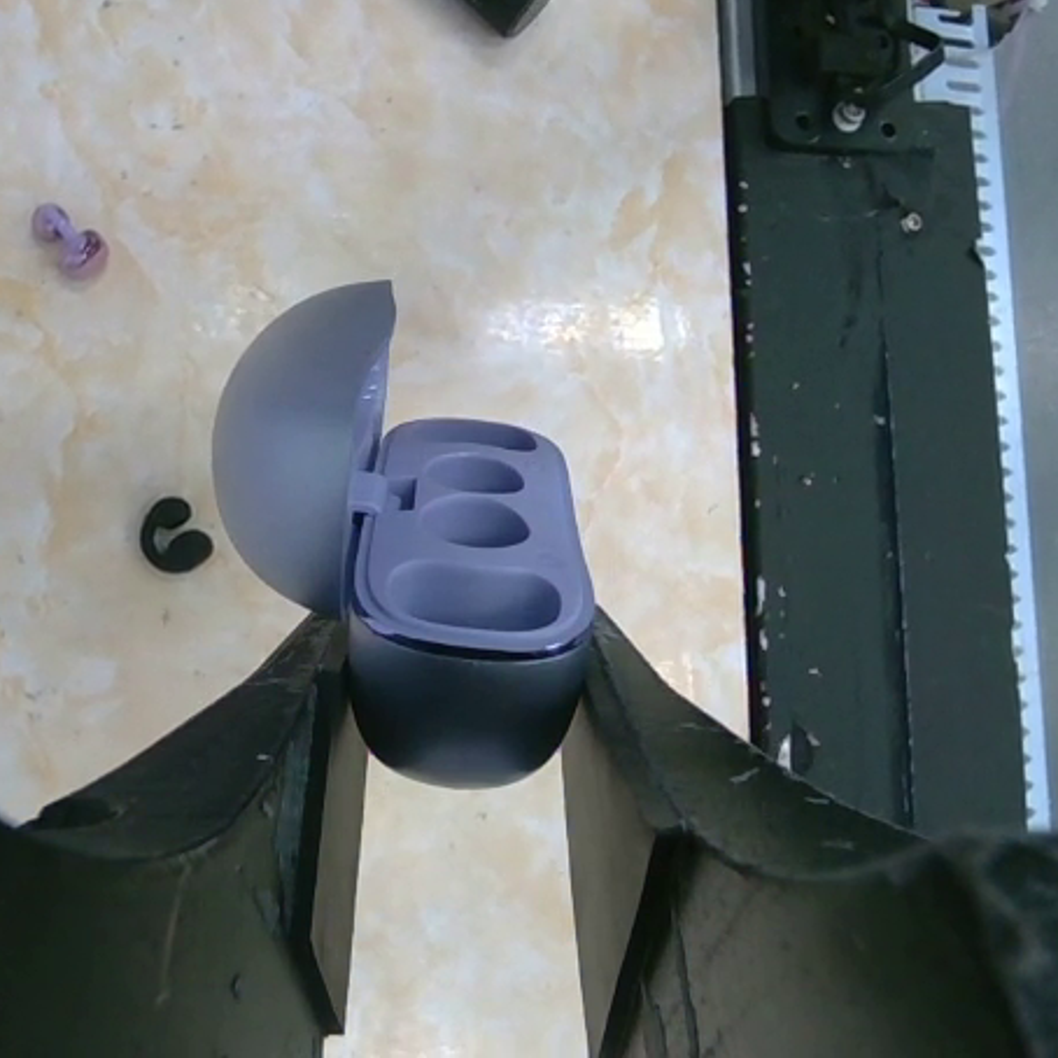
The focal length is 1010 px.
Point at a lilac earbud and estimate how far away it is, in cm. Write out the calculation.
Position in the image: (85, 252)
Opposite edges: (43, 203), (96, 273)
Apparent size = √((96 − 43)² + (273 − 203)²) = 88 px
Real size ≈ 2.8 cm
Depth = focal length × real size ÷ apparent size = 1010 × 2.8 ÷ 88 = 32.1 cm
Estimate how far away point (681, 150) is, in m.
0.42
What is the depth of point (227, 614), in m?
0.36
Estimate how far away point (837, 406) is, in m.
0.42
